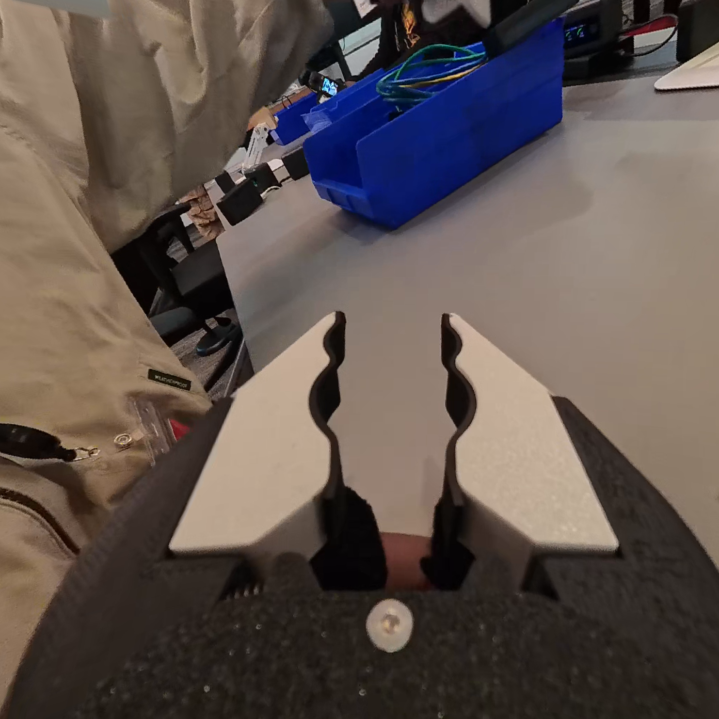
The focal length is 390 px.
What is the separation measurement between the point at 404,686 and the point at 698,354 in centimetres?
21.1

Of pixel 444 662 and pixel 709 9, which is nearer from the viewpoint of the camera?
pixel 444 662

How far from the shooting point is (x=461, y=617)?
4.9 cm

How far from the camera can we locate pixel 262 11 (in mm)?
379

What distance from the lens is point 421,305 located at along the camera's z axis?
1.040ft

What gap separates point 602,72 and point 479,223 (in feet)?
1.30

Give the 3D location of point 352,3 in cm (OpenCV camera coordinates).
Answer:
(-1.4, -164.2, 180.0)

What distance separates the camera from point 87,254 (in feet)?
1.07

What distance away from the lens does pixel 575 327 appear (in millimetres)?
223

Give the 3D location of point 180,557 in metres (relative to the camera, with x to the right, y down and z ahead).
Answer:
(-0.027, 0.031, 0.065)

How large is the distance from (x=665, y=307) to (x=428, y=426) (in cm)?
15.0

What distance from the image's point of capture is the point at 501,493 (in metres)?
0.07

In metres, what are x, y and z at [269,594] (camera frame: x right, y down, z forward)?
(-0.012, 0.033, 0.056)

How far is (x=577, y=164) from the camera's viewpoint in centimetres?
36.8

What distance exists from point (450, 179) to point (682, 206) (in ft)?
0.81

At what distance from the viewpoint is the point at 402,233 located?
437 millimetres

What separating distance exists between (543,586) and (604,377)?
6.57 inches

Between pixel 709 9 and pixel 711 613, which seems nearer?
pixel 711 613

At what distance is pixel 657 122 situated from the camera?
355mm

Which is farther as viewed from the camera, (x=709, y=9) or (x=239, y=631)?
(x=709, y=9)

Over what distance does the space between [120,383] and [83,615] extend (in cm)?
27.7
